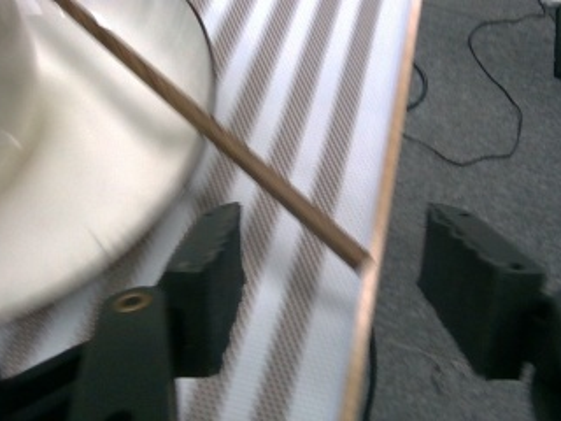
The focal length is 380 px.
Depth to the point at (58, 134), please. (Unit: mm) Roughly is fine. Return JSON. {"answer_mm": 162}
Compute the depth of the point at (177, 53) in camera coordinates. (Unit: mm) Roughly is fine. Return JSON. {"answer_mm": 169}
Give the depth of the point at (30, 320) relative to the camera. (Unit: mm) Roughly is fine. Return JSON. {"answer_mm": 141}
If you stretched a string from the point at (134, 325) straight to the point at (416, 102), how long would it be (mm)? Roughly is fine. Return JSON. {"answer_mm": 1054}
